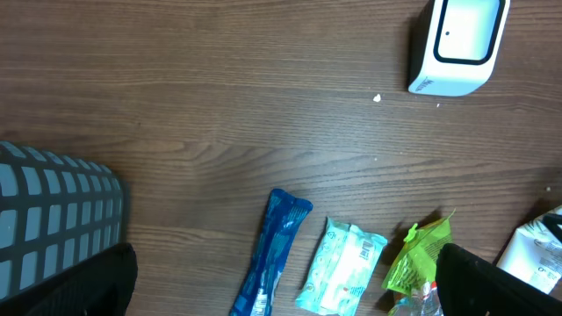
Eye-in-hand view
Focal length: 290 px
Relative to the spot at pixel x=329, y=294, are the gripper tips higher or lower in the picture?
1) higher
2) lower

1

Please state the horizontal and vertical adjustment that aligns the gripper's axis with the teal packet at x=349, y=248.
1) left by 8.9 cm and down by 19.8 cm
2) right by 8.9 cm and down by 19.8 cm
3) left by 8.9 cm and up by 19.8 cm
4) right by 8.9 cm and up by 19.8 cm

2

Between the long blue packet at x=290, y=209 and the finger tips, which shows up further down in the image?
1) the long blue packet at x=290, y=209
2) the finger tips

2

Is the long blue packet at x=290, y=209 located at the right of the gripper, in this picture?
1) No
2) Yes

2

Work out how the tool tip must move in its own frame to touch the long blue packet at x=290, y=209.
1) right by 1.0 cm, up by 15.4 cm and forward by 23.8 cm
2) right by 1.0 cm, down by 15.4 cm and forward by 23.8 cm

2

